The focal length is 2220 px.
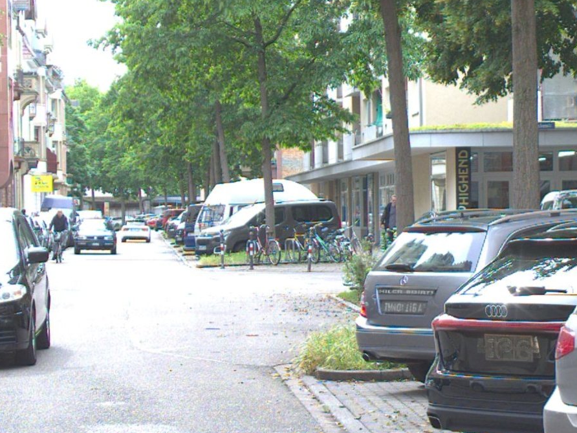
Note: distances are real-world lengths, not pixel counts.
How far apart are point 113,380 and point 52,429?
4.35 metres

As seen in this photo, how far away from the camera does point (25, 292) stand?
22.0 metres

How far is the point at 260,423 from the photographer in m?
16.0

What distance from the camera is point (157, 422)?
1611 cm

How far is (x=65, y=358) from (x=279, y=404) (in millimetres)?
6074

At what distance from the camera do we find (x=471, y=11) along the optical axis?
45.5 meters

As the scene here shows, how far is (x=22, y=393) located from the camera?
18790mm

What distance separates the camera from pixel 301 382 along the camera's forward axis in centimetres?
1956

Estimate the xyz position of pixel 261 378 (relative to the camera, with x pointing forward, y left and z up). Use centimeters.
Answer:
(1989, 25, -145)

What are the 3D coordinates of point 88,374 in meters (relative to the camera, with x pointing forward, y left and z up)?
(20.79, 1.87, -1.47)

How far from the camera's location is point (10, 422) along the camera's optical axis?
16.3 m

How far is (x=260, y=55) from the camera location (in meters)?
65.1

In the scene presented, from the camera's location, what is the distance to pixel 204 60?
60.3 meters

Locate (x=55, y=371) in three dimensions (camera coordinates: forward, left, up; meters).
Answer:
(21.01, 2.22, -1.47)
